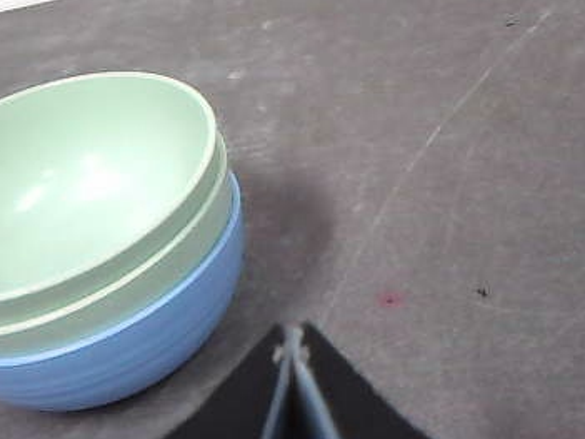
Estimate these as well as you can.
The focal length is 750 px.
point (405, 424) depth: 0.10 m
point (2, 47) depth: 0.69 m
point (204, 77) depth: 0.53 m
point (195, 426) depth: 0.09 m
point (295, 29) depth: 0.56 m
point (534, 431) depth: 0.25 m
